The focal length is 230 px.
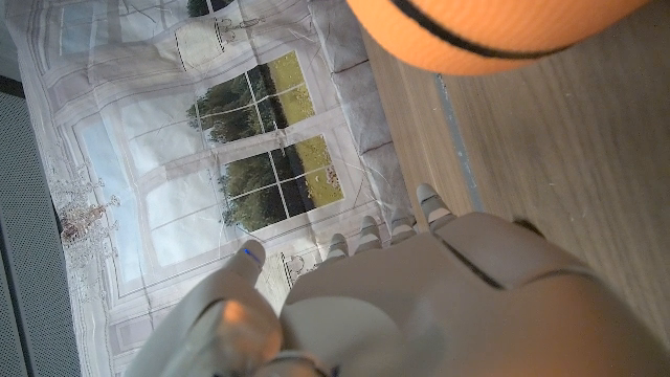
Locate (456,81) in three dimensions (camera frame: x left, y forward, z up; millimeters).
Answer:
(-121, 222, 100)

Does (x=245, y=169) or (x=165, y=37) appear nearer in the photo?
(x=245, y=169)

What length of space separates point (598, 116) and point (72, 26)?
990 millimetres

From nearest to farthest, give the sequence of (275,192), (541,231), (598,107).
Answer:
1. (598,107)
2. (541,231)
3. (275,192)

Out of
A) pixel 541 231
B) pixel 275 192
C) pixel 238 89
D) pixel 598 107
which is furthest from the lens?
pixel 238 89

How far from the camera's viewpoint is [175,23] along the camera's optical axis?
0.59 m

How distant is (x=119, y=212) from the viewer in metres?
0.54

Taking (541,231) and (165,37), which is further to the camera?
(165,37)

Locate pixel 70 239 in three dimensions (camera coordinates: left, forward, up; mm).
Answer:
(648, 582, -102)

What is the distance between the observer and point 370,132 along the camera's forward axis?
0.52 m

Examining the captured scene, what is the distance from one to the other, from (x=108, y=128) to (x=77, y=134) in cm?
9.1

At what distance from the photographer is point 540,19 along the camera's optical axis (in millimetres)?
54

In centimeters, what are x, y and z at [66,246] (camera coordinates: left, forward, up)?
(65.7, 58.0, -11.9)

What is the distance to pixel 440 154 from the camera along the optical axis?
302mm

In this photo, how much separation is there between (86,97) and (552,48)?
813 mm

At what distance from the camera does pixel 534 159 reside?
0.16 m

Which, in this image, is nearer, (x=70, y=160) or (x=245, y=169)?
(x=245, y=169)

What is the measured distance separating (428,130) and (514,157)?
0.484 ft

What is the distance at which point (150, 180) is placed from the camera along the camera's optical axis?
1.650 feet

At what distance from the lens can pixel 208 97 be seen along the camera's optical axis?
0.55 meters

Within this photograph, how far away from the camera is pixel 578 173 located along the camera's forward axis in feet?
0.44

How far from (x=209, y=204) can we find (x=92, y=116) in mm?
359

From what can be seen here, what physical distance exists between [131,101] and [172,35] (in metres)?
0.19
